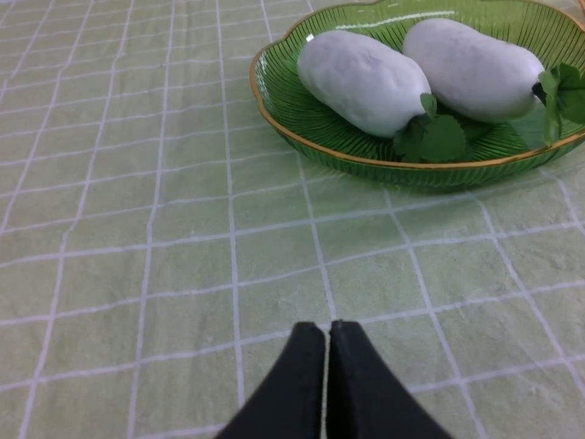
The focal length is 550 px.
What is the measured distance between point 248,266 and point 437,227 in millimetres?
107

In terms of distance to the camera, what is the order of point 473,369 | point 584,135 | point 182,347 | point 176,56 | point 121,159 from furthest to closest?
point 176,56 → point 121,159 → point 584,135 → point 182,347 → point 473,369

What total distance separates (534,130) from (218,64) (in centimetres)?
26.6

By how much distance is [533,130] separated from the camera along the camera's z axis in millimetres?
359

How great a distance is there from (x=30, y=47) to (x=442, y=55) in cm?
40.5

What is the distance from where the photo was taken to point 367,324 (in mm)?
261

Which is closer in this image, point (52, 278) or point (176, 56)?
point (52, 278)

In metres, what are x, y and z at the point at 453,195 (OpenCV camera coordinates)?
(0.095, -0.014, 0.322)

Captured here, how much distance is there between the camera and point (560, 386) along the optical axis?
0.23 meters

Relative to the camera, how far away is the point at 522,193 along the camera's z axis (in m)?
0.32

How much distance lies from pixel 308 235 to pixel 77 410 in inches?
5.66

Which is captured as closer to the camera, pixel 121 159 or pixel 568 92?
pixel 568 92

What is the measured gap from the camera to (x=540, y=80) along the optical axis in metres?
0.32

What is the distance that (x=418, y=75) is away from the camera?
348 mm

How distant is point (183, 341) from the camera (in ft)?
0.88

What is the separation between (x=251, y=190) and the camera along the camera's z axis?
0.35 m

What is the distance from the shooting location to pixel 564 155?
0.34 meters

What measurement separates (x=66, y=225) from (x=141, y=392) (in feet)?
0.45

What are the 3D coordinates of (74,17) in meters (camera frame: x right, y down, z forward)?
(-0.230, -0.213, 0.597)

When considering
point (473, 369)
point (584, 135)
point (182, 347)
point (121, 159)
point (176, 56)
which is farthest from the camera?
point (176, 56)

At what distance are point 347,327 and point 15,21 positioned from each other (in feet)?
2.07

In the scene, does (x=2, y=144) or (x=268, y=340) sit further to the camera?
(x=2, y=144)

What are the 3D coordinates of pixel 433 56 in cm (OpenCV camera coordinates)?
(9.5, -11.0, 36.9)
